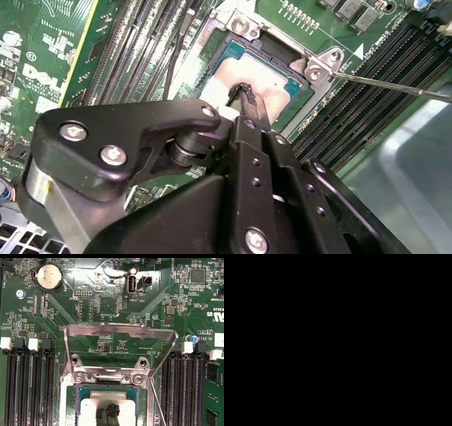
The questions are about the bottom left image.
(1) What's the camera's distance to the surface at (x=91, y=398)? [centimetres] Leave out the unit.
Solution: 16.0
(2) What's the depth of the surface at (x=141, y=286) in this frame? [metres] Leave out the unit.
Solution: 0.167
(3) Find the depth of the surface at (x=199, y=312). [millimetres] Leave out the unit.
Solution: 176
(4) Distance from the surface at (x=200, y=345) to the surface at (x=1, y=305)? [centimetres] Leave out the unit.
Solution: 16.0
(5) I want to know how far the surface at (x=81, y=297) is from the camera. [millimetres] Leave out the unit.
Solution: 166
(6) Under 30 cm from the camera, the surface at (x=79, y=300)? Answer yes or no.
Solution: yes
